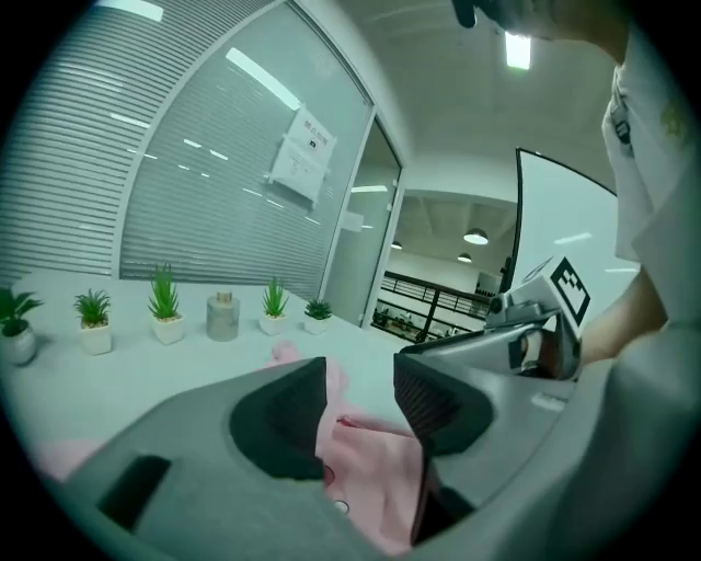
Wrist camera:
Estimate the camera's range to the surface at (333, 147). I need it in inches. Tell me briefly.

Approximately 34.7 in.

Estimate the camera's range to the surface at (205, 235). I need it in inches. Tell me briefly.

Approximately 19.9 in.

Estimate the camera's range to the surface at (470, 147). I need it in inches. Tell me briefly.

Approximately 63.8 in.

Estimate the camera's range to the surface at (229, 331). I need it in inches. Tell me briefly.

Approximately 10.6 in.

